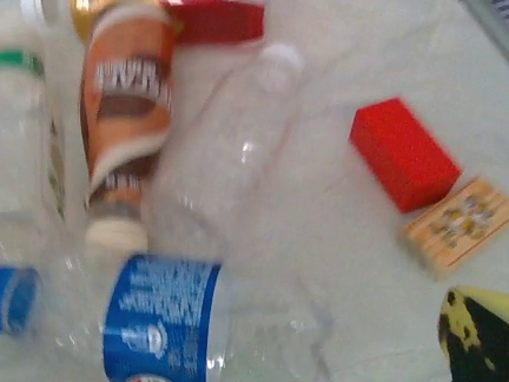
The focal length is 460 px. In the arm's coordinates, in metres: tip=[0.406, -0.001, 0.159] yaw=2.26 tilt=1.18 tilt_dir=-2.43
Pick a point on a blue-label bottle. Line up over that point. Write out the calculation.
Blue-label bottle: at (172, 325)
Going straight down, the gripper lands: below the picture
Gap right in the picture ~ -0.018 m
Gap up in the picture ~ 0.027 m
Picture right, in the arm's axes = (cos(yaw), sin(yaw)) = (cos(2.26), sin(2.26)) = (-0.636, 0.772)
Picture up, in the arm's axes = (-sin(yaw), cos(yaw)) = (-0.772, -0.636)
Move = gap right * picture right + gap up * picture up = -0.018 * (-0.636, 0.772) + 0.027 * (-0.772, -0.636) = (-0.009, -0.031) m
Goal = tip + move = (0.406, -0.001) + (-0.009, -0.031) = (0.397, -0.032) m
Length of the move = sqrt((-0.009)**2 + (-0.031)**2) = 0.032 m
Already lined up (within 0.02 m)? 0.032 >= 0.02, so no
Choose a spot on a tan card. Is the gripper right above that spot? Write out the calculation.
Tan card: at (461, 222)
Going straight down, the gripper lands: below the picture
Gap right in the picture ~ 0.127 m
Gap up in the picture ~ 0.093 m
Picture right, in the arm's axes = (cos(yaw), sin(yaw)) = (cos(2.26), sin(2.26)) = (-0.636, 0.772)
Picture up, in the arm's axes = (-sin(yaw), cos(yaw)) = (-0.772, -0.636)
Move = gap right * picture right + gap up * picture up = 0.127 * (-0.636, 0.772) + 0.093 * (-0.772, -0.636) = (-0.153, 0.039) m
Goal = tip + move = (0.406, -0.001) + (-0.153, 0.039) = (0.253, 0.038) m
Length of the move = sqrt((-0.153)**2 + 0.039**2) = 0.158 m
Lined up (within 0.02 m)? 0.158 >= 0.02, so no
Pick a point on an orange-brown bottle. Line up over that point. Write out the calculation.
Orange-brown bottle: at (125, 113)
Going straight down, the gripper lands: below the picture
Gap right in the picture ~ -0.049 m
Gap up in the picture ~ 0.144 m
Picture right, in the arm's axes = (cos(yaw), sin(yaw)) = (cos(2.26), sin(2.26)) = (-0.636, 0.772)
Picture up, in the arm's axes = (-sin(yaw), cos(yaw)) = (-0.772, -0.636)
Move = gap right * picture right + gap up * picture up = -0.049 * (-0.636, 0.772) + 0.144 * (-0.772, -0.636) = (-0.080, -0.129) m
Goal = tip + move = (0.406, -0.001) + (-0.080, -0.129) = (0.326, -0.130) m
Length of the move = sqrt((-0.080)**2 + (-0.129)**2) = 0.152 m
Already lined up (within 0.02 m)? 0.152 >= 0.02, so no
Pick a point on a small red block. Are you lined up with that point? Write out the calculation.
Small red block: at (404, 152)
Going straight down, the gripper lands: below the picture
Gap right in the picture ~ 0.104 m
Gap up in the picture ~ 0.127 m
Picture right, in the arm's axes = (cos(yaw), sin(yaw)) = (cos(2.26), sin(2.26)) = (-0.636, 0.772)
Picture up, in the arm's axes = (-sin(yaw), cos(yaw)) = (-0.772, -0.636)
Move = gap right * picture right + gap up * picture up = 0.104 * (-0.636, 0.772) + 0.127 * (-0.772, -0.636) = (-0.164, 0.000) m
Goal = tip + move = (0.406, -0.001) + (-0.164, 0.000) = (0.242, -0.001) m
Length of the move = sqrt((-0.164)**2 + 0.000**2) = 0.164 m
Lined up (within 0.02 m)? 0.164 >= 0.02, so no
